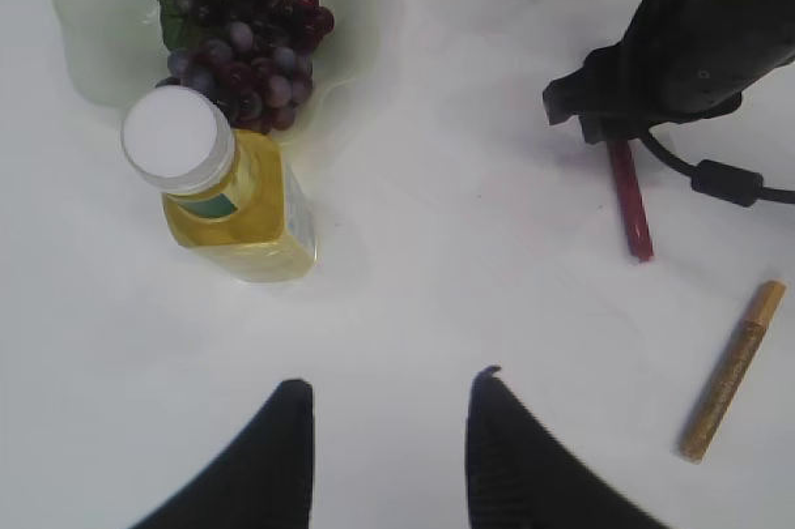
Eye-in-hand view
<question>On which side, left or right, of the fingers is the bottle seen at x=233, y=199?</question>
<answer>left</answer>
<question>On which side, left or right, of the fingers is the red pen seen at x=621, y=160?</question>
<answer>right</answer>
<question>Please tell me the depth of the red pen seen at x=621, y=160 as seen from the camera. In inches, please. Number only.</question>
<answer>17.3</answer>
<question>Suppose you drive the end effector forward by 10 inches. Would you still come up short of the bottle seen at x=233, y=199?</question>
<answer>No</answer>
